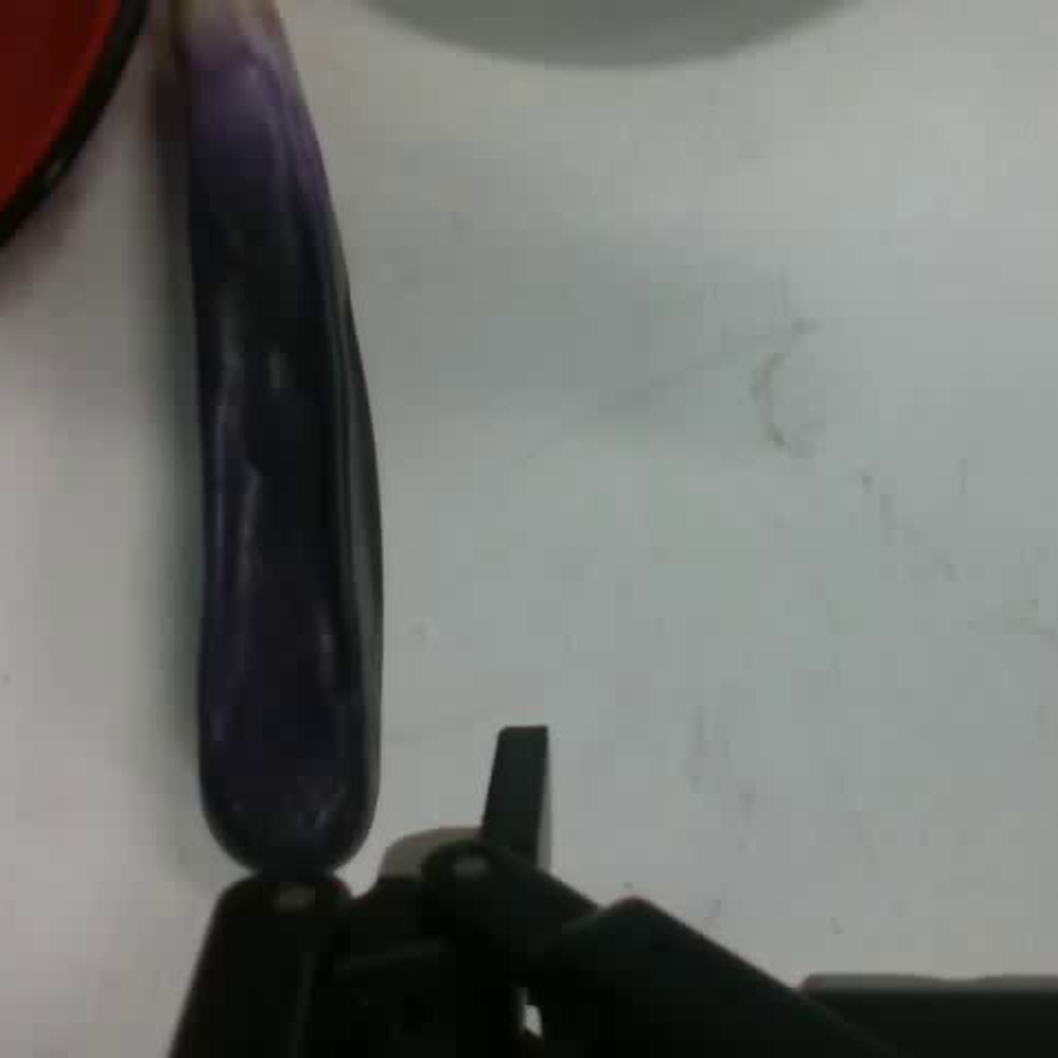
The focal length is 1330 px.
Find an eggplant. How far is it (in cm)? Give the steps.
Position in the image: (294, 583)
Edge pixels: (201, 438), (371, 433)
Size in the image = √((371 − 201)² + (438 − 433)²) = 170 px
Physical size ≈ 3.8 cm
Distance from the camera = focal length × physical size / size in the image = 1330 × 3.8 / 170 = 29.7 cm
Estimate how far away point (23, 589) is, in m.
0.30
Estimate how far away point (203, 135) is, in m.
0.27
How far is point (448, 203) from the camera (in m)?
0.31
